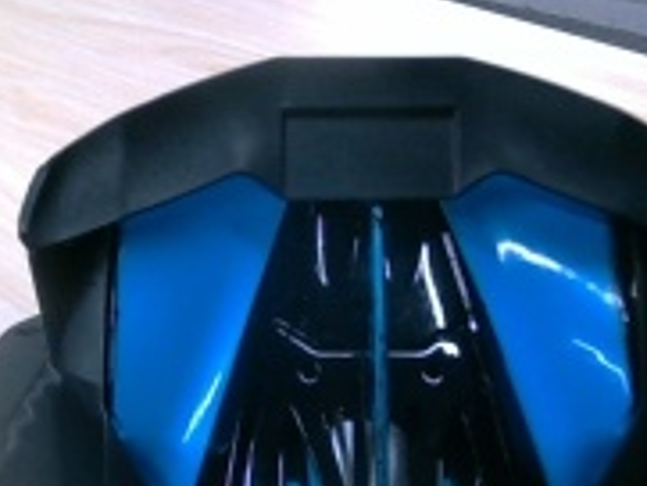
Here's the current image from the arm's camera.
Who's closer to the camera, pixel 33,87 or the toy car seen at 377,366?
the toy car seen at 377,366

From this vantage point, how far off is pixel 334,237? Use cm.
around 7.6 centimetres

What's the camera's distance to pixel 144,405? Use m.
around 0.074 metres

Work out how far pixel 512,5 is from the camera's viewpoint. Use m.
around 1.701 metres

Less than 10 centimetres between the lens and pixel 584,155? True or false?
true

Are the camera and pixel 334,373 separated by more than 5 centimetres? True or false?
true

